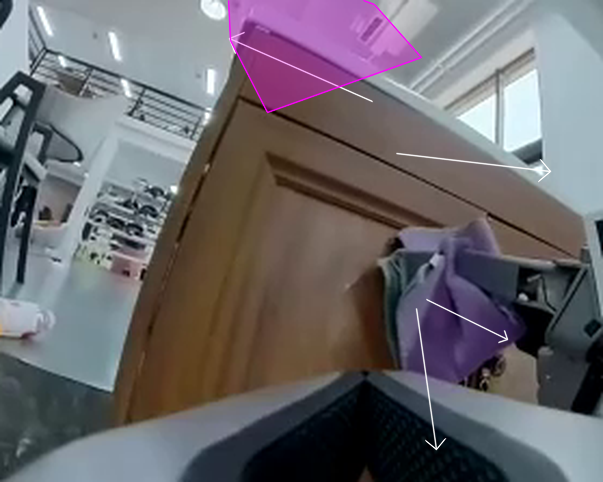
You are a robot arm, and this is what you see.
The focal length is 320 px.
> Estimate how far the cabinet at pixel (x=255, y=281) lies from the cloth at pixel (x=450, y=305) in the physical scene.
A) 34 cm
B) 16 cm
B)
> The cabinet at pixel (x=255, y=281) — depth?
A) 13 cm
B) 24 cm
B)
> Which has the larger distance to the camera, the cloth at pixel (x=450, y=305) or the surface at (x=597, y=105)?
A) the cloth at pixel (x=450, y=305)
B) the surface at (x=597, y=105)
B)
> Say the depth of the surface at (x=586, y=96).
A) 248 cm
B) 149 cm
A)
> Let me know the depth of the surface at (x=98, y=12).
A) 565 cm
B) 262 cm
A)
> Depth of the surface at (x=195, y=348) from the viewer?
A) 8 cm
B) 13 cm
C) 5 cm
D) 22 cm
D)
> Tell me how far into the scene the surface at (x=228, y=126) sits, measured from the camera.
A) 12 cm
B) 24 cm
B)
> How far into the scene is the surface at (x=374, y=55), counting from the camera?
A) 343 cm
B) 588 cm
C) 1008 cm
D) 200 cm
B)
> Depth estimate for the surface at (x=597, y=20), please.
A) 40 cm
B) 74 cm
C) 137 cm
C)
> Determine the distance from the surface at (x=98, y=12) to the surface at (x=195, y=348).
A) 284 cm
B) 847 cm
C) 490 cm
B)
